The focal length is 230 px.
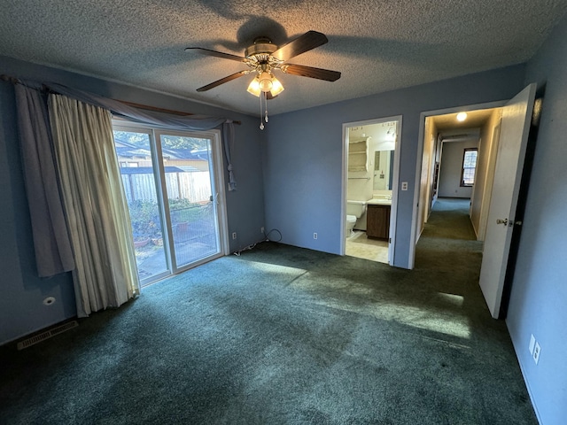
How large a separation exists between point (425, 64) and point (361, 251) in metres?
2.74

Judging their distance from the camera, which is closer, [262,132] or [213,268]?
[213,268]

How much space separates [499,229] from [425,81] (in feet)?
5.93

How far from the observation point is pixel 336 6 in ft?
4.59

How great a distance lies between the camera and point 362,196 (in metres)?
4.84

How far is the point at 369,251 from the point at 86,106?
4.18 metres

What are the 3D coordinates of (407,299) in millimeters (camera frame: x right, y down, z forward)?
(1340, 946, 2486)

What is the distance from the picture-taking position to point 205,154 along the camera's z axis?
3.51m

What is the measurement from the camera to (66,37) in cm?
164

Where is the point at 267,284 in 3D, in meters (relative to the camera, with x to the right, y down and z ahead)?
(-0.21, 0.91, 2.89)

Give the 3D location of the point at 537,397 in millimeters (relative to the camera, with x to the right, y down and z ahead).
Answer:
(1471, 1075, 1328)

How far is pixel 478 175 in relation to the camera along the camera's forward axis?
5684mm

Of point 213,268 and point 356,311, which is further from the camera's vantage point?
point 213,268

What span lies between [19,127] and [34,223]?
801 millimetres

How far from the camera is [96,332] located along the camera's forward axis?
209 centimetres

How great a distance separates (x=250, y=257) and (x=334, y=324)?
6.59 ft

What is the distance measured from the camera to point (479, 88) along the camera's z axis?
8.09 feet

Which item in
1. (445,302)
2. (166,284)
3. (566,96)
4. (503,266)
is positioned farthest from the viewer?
(166,284)

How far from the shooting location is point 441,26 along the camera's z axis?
160cm

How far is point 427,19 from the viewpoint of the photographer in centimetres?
153

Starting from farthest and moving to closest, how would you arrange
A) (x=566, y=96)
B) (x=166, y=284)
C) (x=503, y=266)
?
(x=166, y=284) → (x=503, y=266) → (x=566, y=96)

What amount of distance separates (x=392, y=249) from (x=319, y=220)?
1222mm
